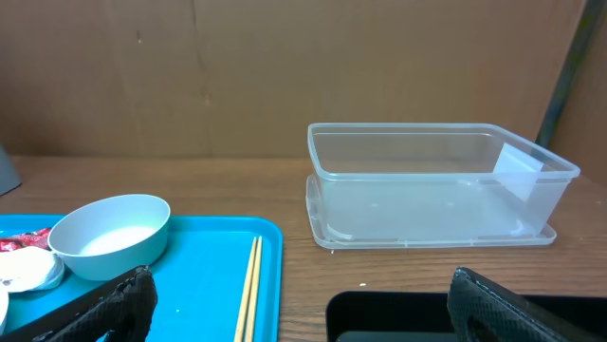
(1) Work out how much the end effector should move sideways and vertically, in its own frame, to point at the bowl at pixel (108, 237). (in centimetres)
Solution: 24.5cm left; 16.8cm down
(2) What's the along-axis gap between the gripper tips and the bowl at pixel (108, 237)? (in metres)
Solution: Approx. 0.242m
